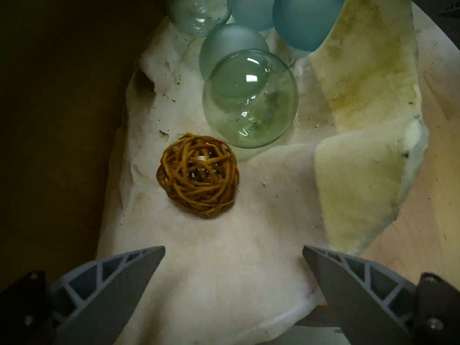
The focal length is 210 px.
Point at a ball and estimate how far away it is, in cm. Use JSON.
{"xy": [249, 93], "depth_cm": 20.4}
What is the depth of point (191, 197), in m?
0.204
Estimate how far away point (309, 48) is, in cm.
21.4
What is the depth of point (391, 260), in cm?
17.5
